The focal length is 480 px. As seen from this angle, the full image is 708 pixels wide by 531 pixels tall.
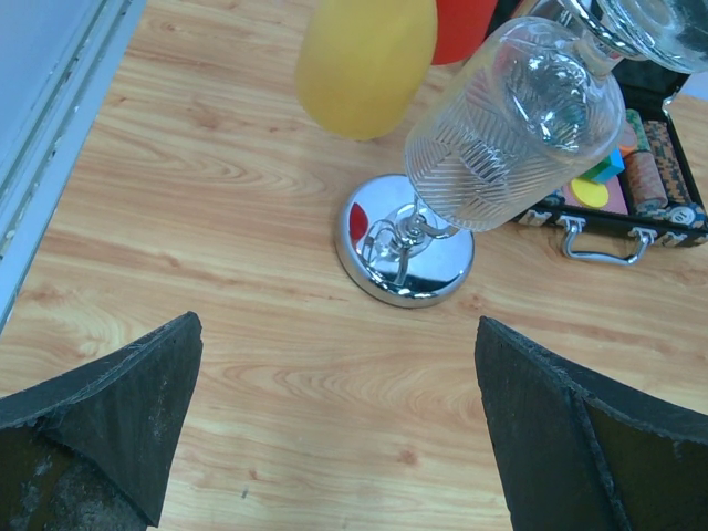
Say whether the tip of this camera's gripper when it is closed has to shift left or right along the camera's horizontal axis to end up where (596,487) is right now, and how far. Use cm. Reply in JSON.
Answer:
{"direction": "right", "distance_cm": 4.6}

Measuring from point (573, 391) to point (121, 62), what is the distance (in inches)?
22.68

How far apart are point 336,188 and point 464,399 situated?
0.25 m

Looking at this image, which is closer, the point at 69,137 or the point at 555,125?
the point at 555,125

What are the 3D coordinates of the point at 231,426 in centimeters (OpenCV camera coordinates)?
(-10.0, 13.2, 38.7)

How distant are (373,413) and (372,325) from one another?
0.08 metres

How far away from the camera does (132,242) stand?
1.419 ft

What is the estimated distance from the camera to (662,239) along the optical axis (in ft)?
1.88

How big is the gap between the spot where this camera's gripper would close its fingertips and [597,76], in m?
0.14

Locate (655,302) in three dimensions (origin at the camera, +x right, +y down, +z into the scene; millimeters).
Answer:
(350, 43, 560)

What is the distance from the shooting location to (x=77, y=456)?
0.08m

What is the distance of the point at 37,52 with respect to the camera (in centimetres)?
49.3

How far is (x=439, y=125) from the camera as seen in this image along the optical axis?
0.21 metres

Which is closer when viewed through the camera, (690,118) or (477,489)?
(477,489)

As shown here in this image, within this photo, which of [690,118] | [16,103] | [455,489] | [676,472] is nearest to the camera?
[676,472]

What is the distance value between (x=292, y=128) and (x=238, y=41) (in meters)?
0.14

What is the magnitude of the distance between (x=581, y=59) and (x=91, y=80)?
523 mm

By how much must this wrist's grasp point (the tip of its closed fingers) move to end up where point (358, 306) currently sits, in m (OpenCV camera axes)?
(0.010, 0.021, 0.314)

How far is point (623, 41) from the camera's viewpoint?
0.17 m

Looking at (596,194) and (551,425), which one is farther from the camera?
(596,194)

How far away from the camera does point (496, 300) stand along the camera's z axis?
1.661 feet

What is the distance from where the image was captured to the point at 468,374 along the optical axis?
46.1 centimetres

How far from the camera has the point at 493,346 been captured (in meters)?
0.13

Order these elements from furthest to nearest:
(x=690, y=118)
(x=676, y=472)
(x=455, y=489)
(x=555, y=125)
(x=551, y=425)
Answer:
(x=690, y=118)
(x=455, y=489)
(x=555, y=125)
(x=551, y=425)
(x=676, y=472)

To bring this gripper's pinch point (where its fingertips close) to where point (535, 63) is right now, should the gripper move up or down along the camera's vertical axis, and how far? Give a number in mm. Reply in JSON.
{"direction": "up", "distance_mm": 94}

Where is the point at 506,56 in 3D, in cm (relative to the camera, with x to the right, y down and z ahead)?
(5.8, -8.0, 18.6)

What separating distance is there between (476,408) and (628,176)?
36.5 cm
